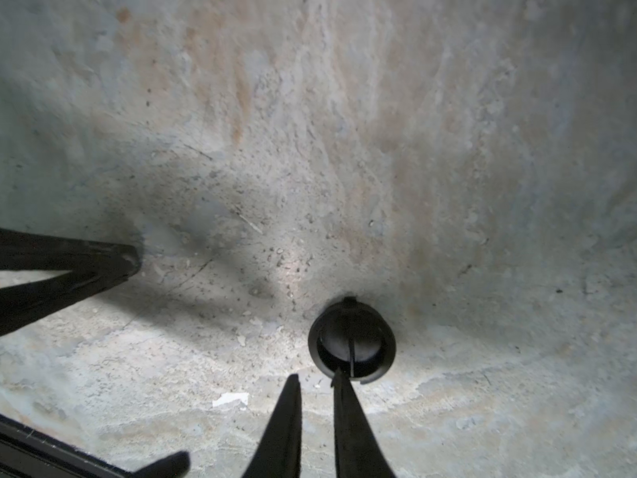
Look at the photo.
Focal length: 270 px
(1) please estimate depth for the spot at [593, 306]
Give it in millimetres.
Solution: ~106 millimetres.
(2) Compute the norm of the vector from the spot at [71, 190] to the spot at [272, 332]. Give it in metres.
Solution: ~0.107 metres.
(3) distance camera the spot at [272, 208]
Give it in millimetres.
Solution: ~108 millimetres.
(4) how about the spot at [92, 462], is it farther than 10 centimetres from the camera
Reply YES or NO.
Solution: YES.
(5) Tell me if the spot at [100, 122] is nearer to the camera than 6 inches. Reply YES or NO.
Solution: YES.
